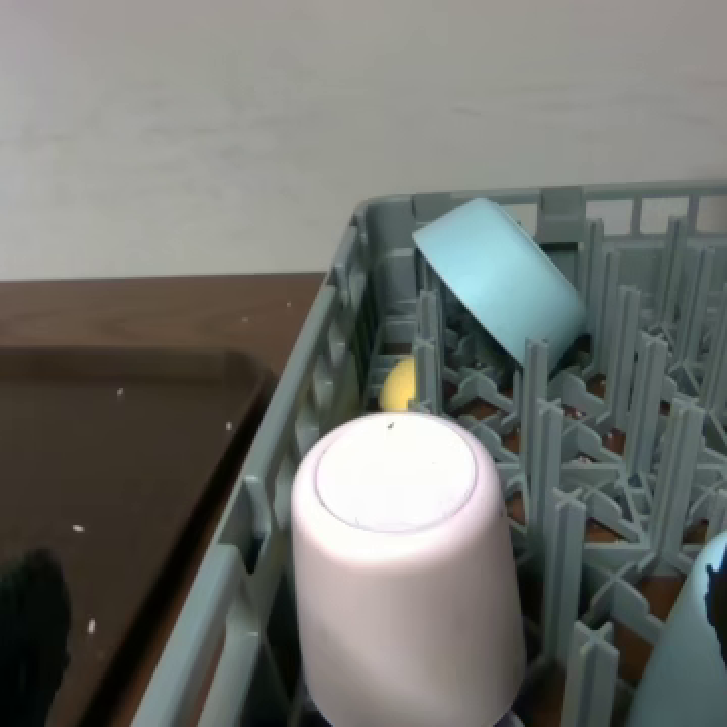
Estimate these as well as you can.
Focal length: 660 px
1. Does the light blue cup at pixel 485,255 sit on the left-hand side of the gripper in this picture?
no
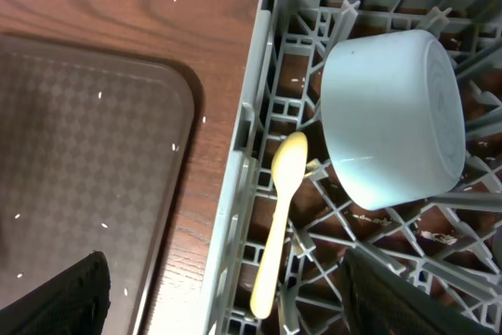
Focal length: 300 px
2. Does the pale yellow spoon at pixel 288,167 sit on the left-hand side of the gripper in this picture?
no
